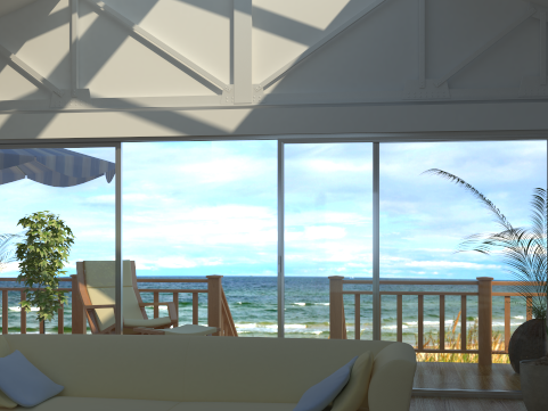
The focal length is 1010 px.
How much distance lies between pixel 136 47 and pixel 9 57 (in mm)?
1072

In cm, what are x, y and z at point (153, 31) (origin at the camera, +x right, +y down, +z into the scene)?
(-97, -139, 807)

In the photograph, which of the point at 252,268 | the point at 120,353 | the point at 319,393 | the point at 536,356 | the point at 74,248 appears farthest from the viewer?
the point at 252,268

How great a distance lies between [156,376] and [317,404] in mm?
1088

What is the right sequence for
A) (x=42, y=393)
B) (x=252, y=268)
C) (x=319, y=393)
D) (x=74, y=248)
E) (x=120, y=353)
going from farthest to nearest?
(x=252, y=268) → (x=74, y=248) → (x=120, y=353) → (x=42, y=393) → (x=319, y=393)

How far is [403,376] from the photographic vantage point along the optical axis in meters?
4.66

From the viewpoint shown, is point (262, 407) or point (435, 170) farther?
point (435, 170)

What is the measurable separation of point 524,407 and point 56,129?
415 centimetres

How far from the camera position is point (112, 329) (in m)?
8.07

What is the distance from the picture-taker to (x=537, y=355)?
7615 mm

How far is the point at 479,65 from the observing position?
776 centimetres

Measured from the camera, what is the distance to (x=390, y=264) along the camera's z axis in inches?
306

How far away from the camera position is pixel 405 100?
7.76 metres

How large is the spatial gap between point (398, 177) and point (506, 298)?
3.99 ft

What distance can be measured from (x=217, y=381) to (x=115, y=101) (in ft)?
11.0

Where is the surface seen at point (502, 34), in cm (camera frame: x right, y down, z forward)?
(170, -127, 769)

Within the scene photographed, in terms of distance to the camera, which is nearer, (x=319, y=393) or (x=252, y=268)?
(x=319, y=393)

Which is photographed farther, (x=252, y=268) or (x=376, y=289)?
(x=252, y=268)

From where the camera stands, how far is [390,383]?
4.66 meters

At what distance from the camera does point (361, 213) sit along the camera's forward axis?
7803 mm

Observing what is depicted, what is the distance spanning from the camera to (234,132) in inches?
310

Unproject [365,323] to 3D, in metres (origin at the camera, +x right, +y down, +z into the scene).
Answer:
(0.70, 0.91, 7.78)

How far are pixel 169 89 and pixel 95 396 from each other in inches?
129
